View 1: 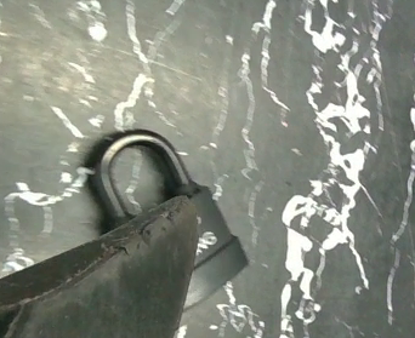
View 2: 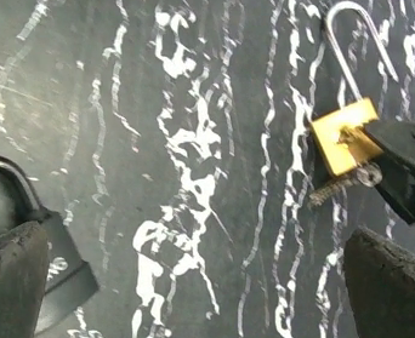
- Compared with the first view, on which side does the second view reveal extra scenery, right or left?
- right
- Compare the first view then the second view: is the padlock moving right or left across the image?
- left
